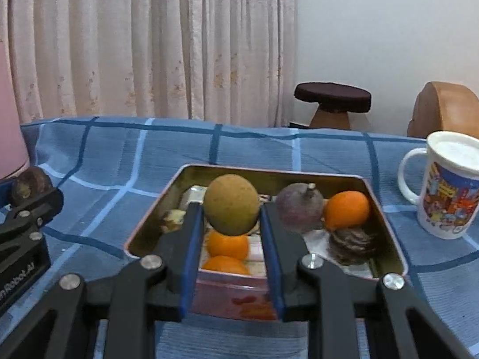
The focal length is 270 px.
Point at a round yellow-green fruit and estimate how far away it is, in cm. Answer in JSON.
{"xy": [231, 202], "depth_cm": 11.4}
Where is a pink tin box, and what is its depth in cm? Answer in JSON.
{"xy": [231, 296], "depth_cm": 15.7}
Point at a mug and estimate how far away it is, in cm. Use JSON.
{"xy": [457, 180], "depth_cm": 19.0}
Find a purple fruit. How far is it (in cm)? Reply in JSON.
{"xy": [299, 202], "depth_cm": 23.5}
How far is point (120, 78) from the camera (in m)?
1.211
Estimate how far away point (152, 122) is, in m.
0.389
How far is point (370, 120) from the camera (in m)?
2.268
